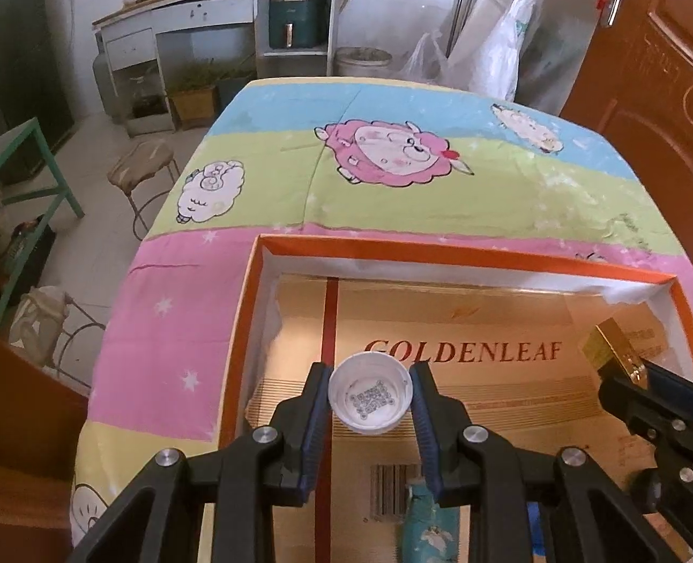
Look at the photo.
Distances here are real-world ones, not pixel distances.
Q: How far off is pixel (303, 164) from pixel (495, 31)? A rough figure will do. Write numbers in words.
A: One hundred sixteen centimetres
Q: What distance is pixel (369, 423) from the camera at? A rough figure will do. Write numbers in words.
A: Eleven centimetres
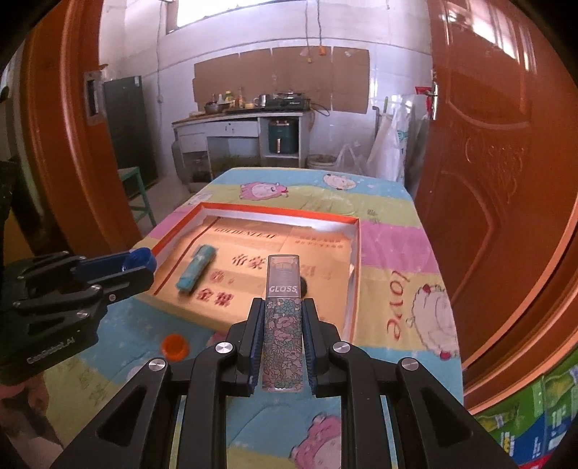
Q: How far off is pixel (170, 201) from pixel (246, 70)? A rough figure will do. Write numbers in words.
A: One hundred fifty-two centimetres
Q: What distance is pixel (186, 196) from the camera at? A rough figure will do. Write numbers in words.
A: Two hundred six centimetres
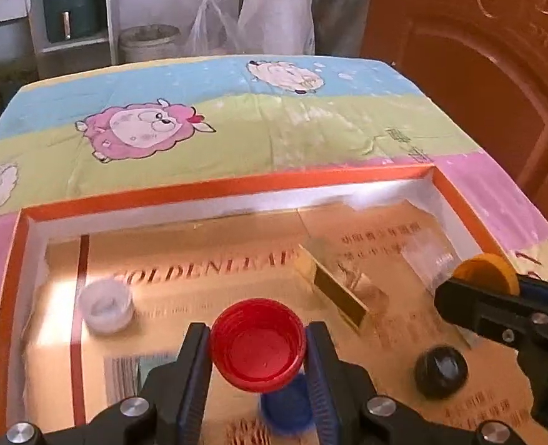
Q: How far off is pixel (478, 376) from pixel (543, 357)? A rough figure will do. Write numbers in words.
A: Twelve centimetres
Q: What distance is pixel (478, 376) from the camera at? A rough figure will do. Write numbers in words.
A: Nineteen centimetres
